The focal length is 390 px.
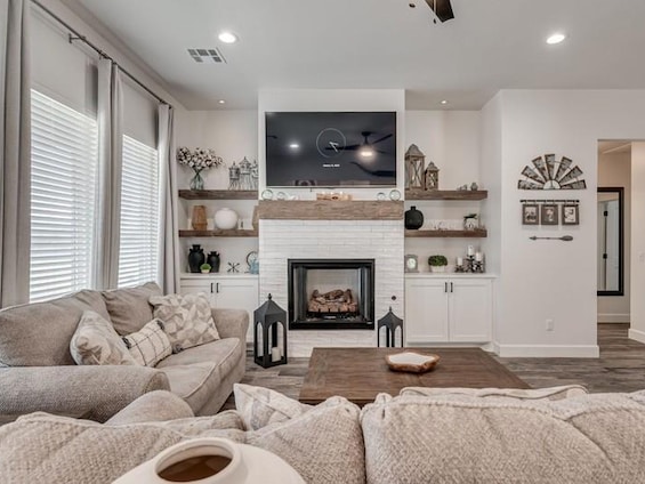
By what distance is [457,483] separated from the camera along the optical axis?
0.62m

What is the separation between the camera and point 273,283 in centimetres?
441

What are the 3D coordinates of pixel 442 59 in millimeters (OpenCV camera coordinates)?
(1109, -1687, 3630)

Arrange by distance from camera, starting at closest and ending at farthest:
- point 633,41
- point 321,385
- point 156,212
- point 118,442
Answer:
1. point 118,442
2. point 321,385
3. point 633,41
4. point 156,212

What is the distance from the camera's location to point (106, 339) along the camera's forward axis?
206 centimetres

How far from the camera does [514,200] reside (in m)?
4.37

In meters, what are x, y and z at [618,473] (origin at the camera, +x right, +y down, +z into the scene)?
(0.47, 0.37, 0.63)

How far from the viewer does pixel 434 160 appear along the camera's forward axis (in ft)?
16.6

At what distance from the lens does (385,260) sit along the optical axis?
443 centimetres

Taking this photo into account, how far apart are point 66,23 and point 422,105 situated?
3732 mm

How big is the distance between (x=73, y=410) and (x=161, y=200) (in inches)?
115

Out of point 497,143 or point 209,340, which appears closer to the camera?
point 209,340

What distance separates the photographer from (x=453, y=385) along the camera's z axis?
7.13 ft

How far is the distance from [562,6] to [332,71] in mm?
1938

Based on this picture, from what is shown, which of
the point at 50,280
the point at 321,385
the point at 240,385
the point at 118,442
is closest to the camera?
the point at 118,442

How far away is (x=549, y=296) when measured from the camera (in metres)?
4.35

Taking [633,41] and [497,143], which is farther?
[497,143]

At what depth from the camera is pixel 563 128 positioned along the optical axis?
171 inches

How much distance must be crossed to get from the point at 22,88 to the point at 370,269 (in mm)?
3373

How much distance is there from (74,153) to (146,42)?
116 cm

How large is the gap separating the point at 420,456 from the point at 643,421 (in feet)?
1.30

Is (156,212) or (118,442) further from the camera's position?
(156,212)

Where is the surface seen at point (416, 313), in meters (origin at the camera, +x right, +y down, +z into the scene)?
(1.08, 0.83, 4.53)
